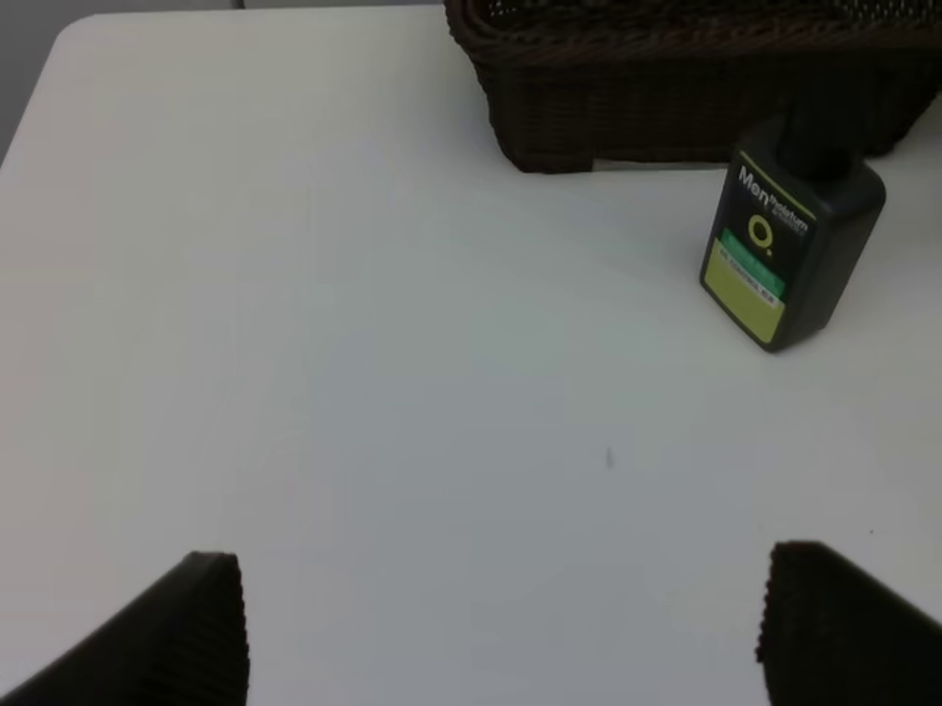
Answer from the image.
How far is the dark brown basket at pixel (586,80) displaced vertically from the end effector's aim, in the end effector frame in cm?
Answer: up: 2.7
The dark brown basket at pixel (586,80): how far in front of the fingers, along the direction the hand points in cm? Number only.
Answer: 37.4
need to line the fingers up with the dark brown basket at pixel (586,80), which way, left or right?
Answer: right
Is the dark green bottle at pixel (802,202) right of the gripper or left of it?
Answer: right
